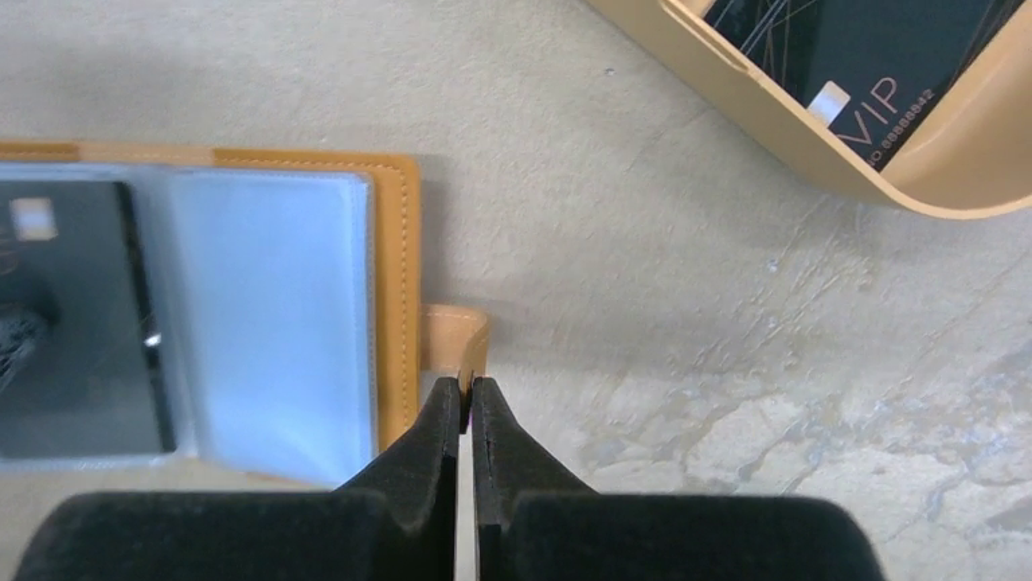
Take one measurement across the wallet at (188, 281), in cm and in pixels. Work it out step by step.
Actual span ≈ 9.6 cm
Edge pixels: (182, 454), (194, 147)
Span in pixels = √((194 - 182)² + (454 - 147)²) = 307 px
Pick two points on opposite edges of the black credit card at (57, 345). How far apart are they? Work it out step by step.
Actual span ≈ 8.4 cm
Edge pixels: (24, 182), (80, 458)
Span in pixels = √((80 - 24)² + (458 - 182)²) = 282 px
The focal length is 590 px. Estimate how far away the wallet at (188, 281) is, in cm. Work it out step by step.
Depth = focal length · actual span / span in pixels = 590 · 9.6 / 307 = 18.4 cm
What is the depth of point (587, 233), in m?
0.18
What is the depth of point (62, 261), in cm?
16.1
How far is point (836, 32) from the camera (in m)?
0.15
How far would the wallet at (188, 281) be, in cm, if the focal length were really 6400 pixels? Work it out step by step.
Depth = focal length · actual span / span in pixels = 6400 · 9.6 / 307 = 200.1 cm
